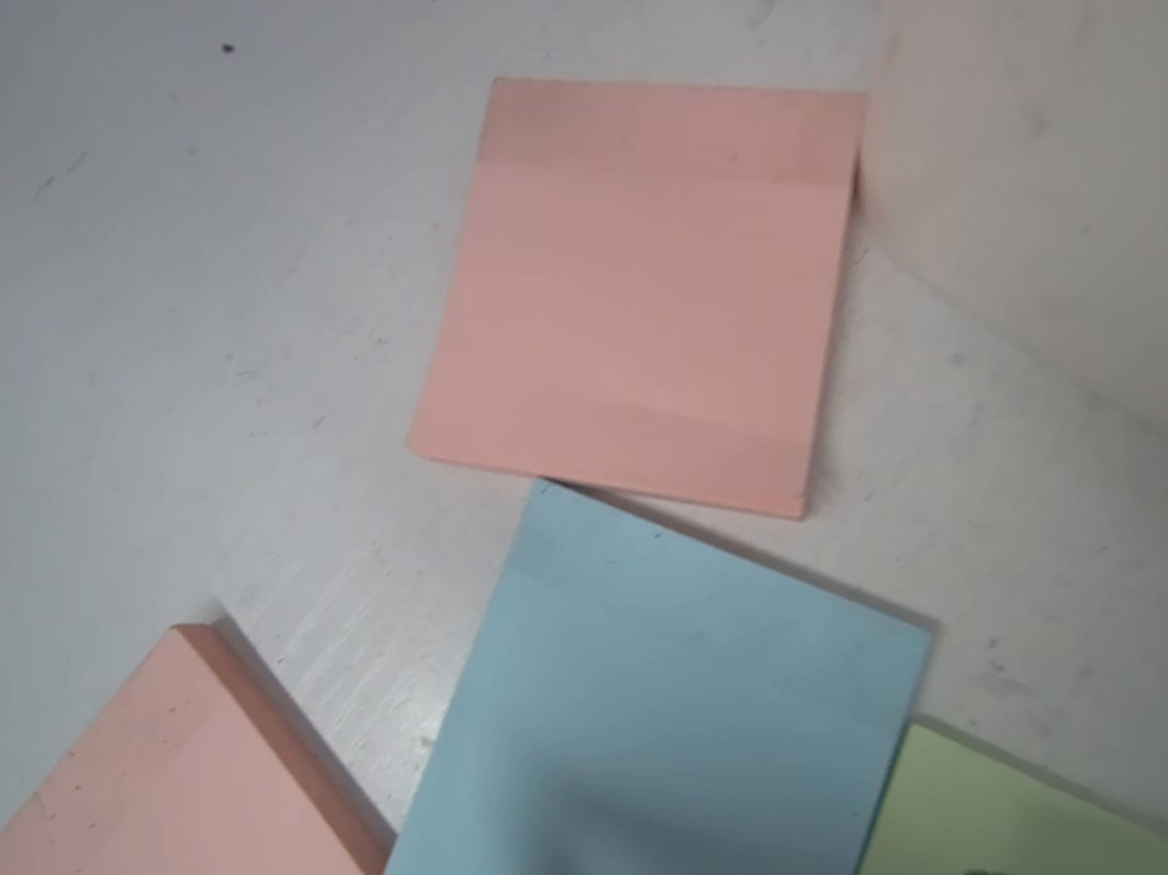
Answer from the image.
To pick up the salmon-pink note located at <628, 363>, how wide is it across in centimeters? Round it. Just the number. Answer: 8
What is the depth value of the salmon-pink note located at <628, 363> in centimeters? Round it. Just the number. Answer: 14
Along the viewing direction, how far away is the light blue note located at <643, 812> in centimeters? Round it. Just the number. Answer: 13
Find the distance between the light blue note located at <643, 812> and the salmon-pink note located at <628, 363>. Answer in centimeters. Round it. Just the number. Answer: 8
